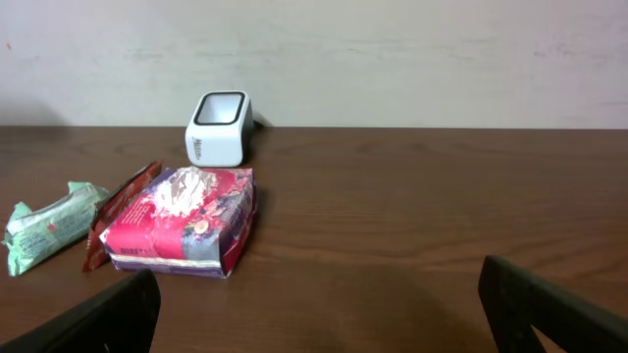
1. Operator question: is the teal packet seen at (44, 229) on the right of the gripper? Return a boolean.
False
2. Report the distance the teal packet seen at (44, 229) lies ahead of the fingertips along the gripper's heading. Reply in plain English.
The along-axis distance from the fingertips to the teal packet seen at (44, 229) works out to 20.3 centimeters.
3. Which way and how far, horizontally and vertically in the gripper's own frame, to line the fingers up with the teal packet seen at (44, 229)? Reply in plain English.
The alignment correction needed for the teal packet seen at (44, 229) in the gripper's frame is 28.1 centimeters left and 11.8 centimeters down.
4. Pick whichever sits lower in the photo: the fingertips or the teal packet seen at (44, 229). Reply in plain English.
In the photo, the fingertips appear lower than the teal packet seen at (44, 229).
